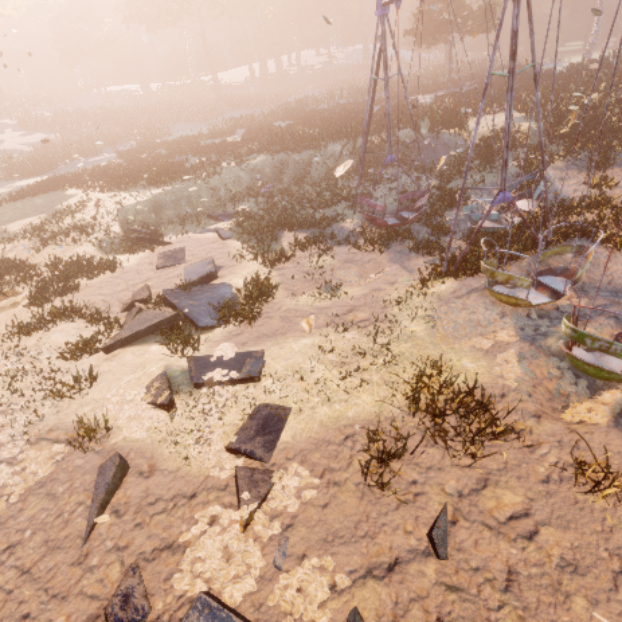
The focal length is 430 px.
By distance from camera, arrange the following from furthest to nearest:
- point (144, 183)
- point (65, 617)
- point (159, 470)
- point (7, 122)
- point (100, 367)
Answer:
point (7, 122) → point (144, 183) → point (100, 367) → point (159, 470) → point (65, 617)

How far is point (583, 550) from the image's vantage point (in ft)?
15.6

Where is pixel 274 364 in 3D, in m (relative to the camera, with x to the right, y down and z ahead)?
(-0.74, 1.08, 8.54)

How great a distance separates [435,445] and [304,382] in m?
2.64

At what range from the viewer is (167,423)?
7.46m

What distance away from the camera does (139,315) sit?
10916mm

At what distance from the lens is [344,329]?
30.2 feet

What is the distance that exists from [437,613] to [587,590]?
154cm

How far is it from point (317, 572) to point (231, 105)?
56286 millimetres

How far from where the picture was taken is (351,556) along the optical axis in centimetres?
505

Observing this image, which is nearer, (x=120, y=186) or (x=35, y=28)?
(x=120, y=186)

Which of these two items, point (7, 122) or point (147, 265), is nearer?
point (147, 265)

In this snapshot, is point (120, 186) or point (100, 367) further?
point (120, 186)

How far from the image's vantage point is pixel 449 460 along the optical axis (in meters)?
6.02

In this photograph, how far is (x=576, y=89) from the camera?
74.6ft

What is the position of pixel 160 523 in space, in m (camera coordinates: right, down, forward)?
(-2.07, 2.91, 5.80)

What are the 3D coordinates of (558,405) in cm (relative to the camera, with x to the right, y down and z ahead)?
(415, 159, 733)

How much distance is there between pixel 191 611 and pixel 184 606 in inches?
12.6

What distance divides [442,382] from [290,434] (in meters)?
2.75

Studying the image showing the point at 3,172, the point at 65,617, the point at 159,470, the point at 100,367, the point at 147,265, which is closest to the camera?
the point at 65,617

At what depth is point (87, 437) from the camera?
291 inches

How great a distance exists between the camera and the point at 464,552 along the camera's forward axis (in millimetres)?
4915

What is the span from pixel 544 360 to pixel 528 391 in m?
1.00
